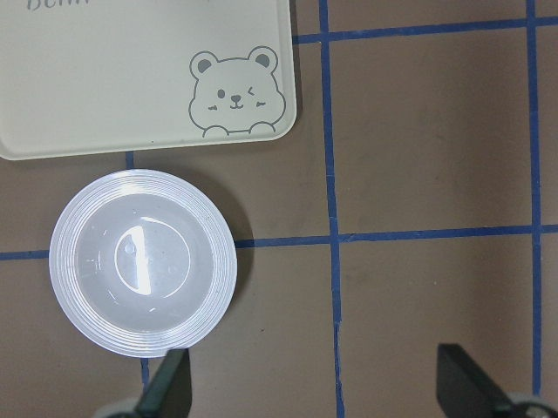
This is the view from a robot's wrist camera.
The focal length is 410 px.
Prompt: fingertips to the plate at (142, 261), forward component along the approach axis only?
Response: 33.9 cm

Prompt: Would the gripper have to move left or right to meet the plate at (142, 261)?
Response: left

